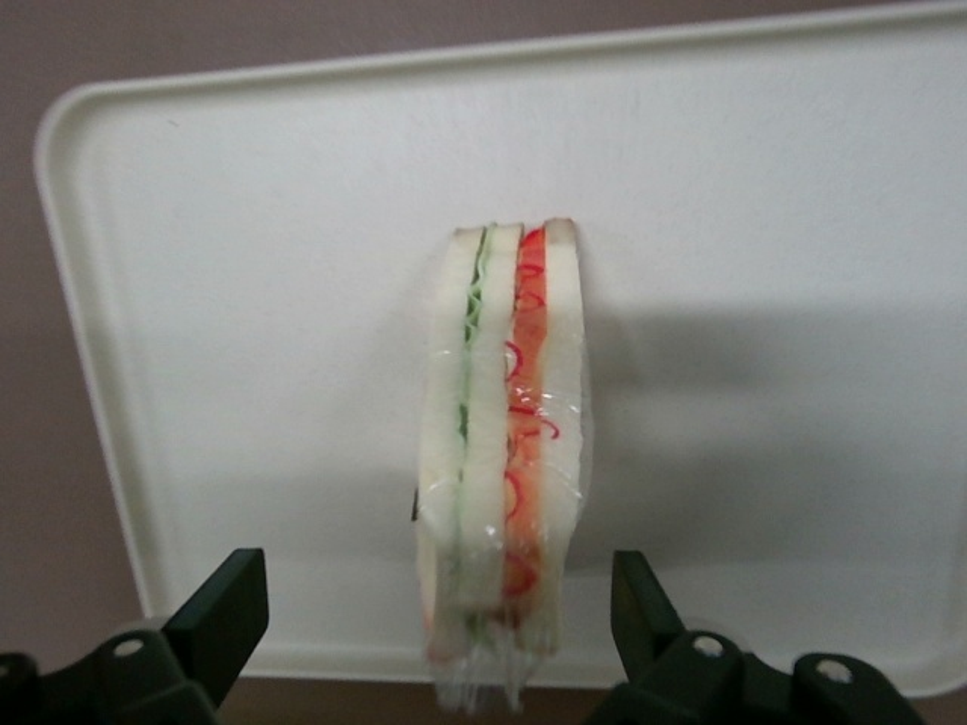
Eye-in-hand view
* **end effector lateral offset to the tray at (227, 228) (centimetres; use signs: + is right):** -9.2
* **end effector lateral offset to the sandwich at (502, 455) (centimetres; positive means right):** 1.6
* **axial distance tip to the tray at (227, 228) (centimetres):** 8.8
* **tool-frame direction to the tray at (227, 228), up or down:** up
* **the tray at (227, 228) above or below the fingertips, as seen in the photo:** above
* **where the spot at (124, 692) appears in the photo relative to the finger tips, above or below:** below
